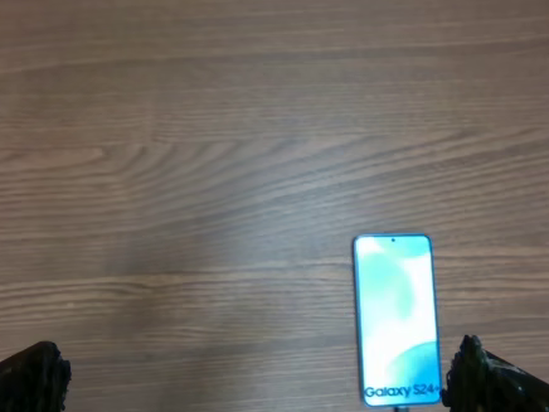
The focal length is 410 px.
How long do you think the phone is? Reply in plain English.
Around 0.156 m long.
How wide must the gripper open to fit around the phone? Reply in plain English.
Approximately 0.075 m.
What's the z-distance of the phone from the camera? Reply in plain English.
Maybe 0.385 m.
